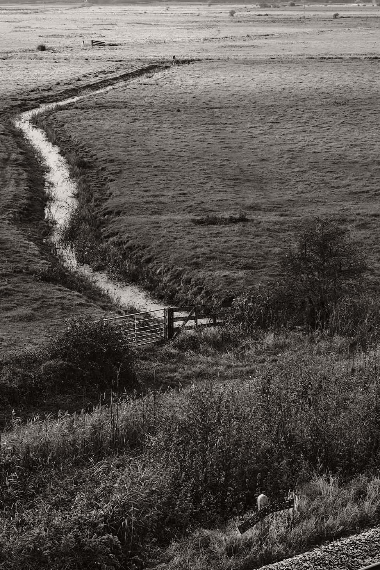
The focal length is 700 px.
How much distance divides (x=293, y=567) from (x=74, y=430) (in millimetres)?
6835

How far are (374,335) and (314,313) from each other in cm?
401

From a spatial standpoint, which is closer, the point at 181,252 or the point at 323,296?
the point at 323,296

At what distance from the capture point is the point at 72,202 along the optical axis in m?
47.8

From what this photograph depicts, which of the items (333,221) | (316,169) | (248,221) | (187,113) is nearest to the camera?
(333,221)

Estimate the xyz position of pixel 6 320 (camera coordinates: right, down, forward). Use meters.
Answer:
(-7.44, 1.44, 28.59)

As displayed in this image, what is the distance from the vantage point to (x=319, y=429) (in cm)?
1565

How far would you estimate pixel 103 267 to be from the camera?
37.3m

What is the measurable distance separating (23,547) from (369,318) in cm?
1768

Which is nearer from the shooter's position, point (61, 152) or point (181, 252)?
point (181, 252)

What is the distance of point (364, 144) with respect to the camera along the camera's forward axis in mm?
59282

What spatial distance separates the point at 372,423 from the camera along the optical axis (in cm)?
1603

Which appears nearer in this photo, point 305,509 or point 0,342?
point 305,509

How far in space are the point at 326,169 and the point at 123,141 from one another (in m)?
18.3

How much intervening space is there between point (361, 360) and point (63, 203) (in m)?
31.1

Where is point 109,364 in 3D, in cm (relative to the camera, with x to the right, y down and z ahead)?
(-253, 250, 2203)

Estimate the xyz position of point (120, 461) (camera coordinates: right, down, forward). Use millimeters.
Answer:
(-1514, 3814, 15059)

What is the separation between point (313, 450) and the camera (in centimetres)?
1540

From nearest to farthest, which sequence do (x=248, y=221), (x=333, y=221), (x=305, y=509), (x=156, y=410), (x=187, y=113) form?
(x=305, y=509)
(x=156, y=410)
(x=333, y=221)
(x=248, y=221)
(x=187, y=113)

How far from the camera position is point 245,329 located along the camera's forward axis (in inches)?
1071

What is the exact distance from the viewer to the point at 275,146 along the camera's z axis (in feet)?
195

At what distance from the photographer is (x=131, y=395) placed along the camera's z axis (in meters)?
21.3

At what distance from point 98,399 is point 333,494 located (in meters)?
9.38
